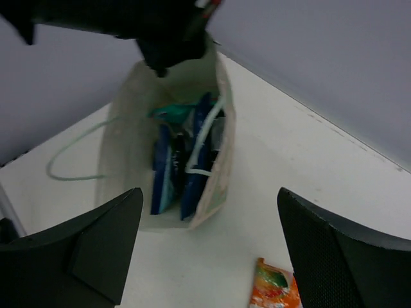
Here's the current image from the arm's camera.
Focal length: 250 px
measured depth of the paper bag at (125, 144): 0.355 m
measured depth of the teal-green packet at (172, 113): 0.399 m
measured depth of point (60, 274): 0.069 m
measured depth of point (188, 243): 0.499 m
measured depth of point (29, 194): 0.569 m
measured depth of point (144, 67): 0.334 m
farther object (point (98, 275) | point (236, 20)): point (236, 20)
